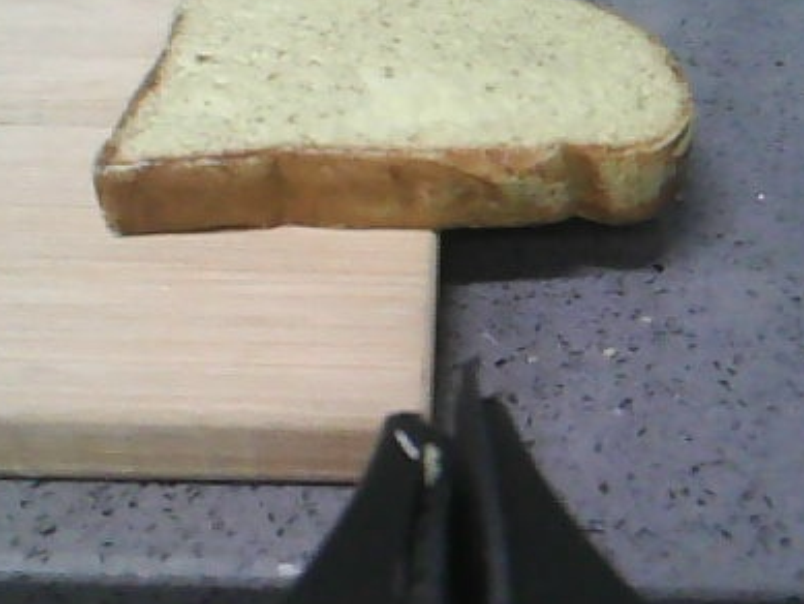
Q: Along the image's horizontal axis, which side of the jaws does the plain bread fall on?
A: Left.
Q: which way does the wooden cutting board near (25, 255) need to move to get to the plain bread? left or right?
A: Right.
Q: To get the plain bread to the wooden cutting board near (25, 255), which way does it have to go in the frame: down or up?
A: Down.
